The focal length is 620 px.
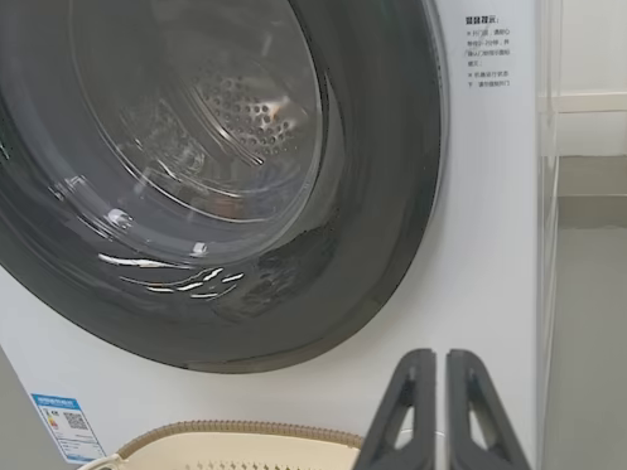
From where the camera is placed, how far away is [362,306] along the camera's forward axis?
0.464 metres

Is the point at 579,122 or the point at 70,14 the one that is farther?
the point at 579,122

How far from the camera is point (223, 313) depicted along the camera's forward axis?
1.701 feet

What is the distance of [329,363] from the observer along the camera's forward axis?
1.830 feet

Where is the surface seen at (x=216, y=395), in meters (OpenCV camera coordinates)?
(-0.093, 0.158, 0.627)

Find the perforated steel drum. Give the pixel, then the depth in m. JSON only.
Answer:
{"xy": [234, 103], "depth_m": 0.497}

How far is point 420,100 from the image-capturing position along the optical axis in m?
0.387

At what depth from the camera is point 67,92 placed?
0.561m

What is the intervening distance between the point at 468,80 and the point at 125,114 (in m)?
0.288

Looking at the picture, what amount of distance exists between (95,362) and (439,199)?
40.9 centimetres

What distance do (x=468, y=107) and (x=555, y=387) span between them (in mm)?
469

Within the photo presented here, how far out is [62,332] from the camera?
2.180ft

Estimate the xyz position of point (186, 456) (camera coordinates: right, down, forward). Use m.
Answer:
(-0.122, 0.218, 0.625)

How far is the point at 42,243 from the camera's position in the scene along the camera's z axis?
580 mm

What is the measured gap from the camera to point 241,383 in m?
0.606

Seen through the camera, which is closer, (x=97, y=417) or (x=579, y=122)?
(x=97, y=417)

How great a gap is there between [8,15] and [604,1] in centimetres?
95.1

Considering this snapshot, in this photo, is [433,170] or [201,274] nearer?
[433,170]
